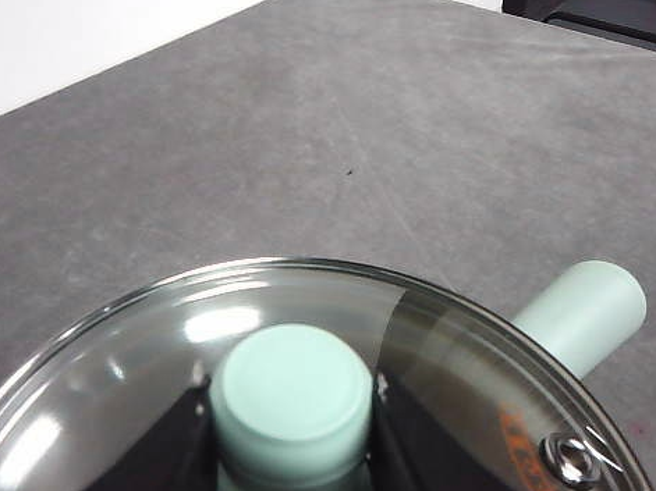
<question>How much distance separates the camera from the spot at pixel (291, 74)?
A. 61.6 cm
B. 35.6 cm</question>
<answer>A</answer>
<question>Work out how far the spot at pixel (318, 57) is from the camera's viewpoint.
A. 15.5 cm
B. 31.6 cm
C. 131.5 cm
D. 64.5 cm</question>
<answer>D</answer>
<question>what depth is the spot at pixel (645, 84) at
A. 30.9 cm
B. 122.9 cm
C. 61.6 cm</question>
<answer>C</answer>
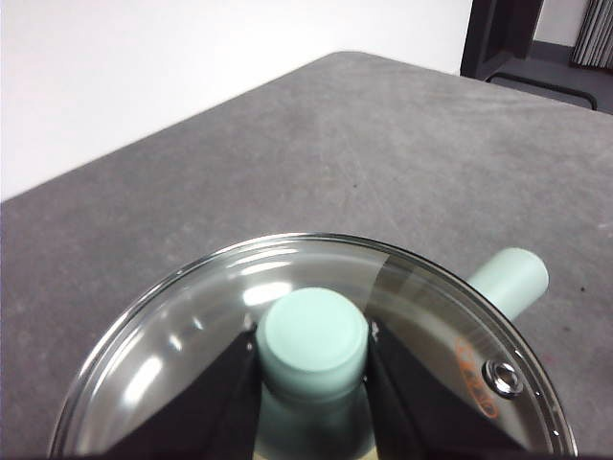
<question>How much distance separates the camera from the spot at pixel (283, 370)?
A. 26.6 cm
B. 10.3 cm
C. 42.8 cm
D. 16.5 cm</question>
<answer>B</answer>
<question>Work out how far the spot at pixel (169, 375) is from the camera's viewpoint.
A. 9.7 cm
B. 16.4 cm
C. 27.6 cm</question>
<answer>B</answer>
<question>what depth is the spot at pixel (429, 408) at
A. 4.0 cm
B. 7.7 cm</question>
<answer>B</answer>
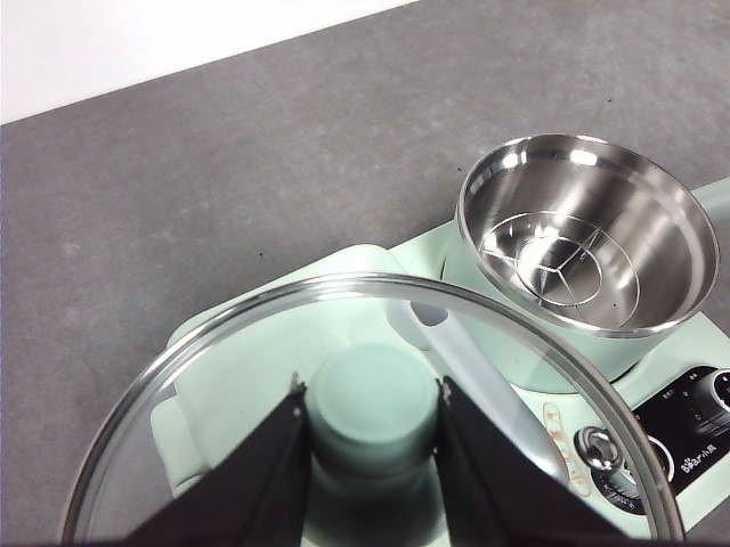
<question>How much distance separates the camera from the spot at pixel (491, 82)?
A. 29.6 cm
B. 62.4 cm</question>
<answer>B</answer>
<question>Work out how far the spot at pixel (298, 45) is from the camera's viewpoint.
A. 45.9 cm
B. 64.9 cm</question>
<answer>B</answer>
<question>what depth is the spot at pixel (389, 260) at
A. 78.8 cm
B. 36.3 cm</question>
<answer>B</answer>
